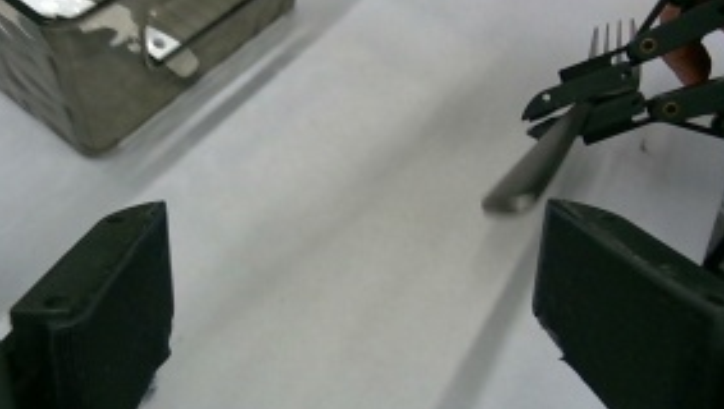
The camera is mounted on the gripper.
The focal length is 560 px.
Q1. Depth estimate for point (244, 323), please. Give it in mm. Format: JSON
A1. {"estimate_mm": 212}

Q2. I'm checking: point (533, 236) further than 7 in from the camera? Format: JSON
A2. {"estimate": true}

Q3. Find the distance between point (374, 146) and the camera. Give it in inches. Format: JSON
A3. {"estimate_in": 10.7}

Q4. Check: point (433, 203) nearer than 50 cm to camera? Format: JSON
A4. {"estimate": true}

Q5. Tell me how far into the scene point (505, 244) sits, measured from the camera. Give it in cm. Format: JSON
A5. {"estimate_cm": 26.0}

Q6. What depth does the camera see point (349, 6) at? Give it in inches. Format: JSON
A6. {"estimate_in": 12.7}

